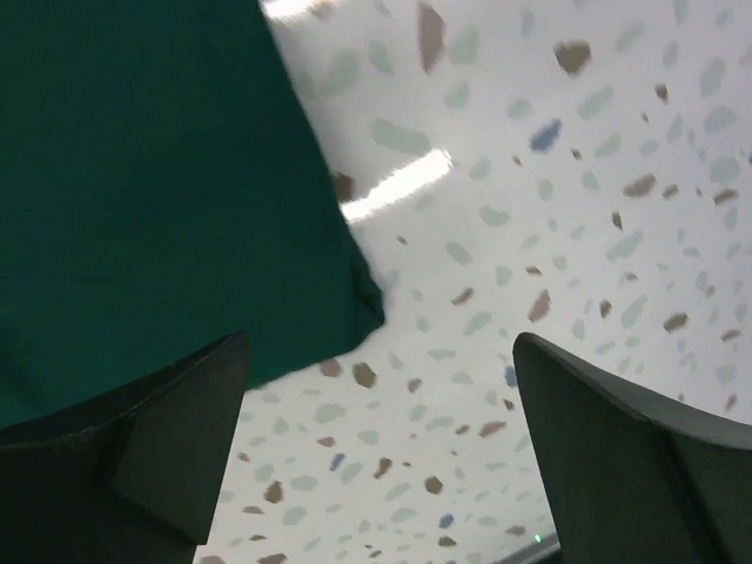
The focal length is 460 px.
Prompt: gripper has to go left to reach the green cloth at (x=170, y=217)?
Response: Yes

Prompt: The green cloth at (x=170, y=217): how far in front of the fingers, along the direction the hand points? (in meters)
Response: 0.076

